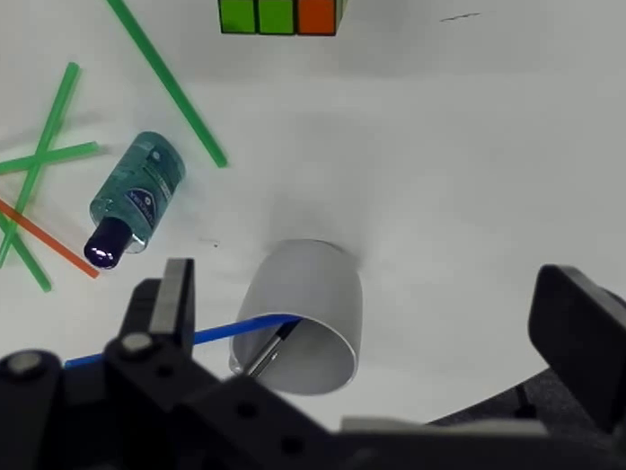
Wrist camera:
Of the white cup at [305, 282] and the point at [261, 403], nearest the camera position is the point at [261, 403].
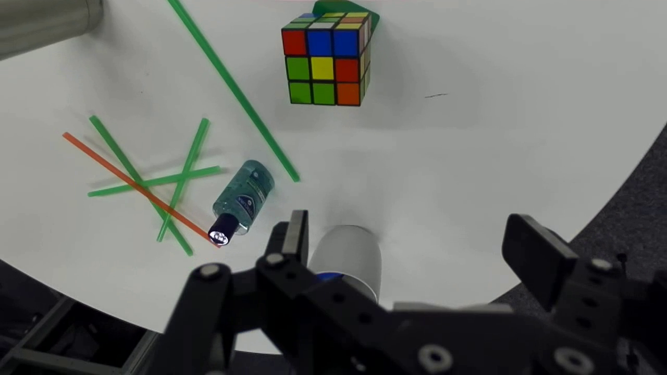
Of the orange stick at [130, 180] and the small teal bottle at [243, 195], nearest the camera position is the small teal bottle.
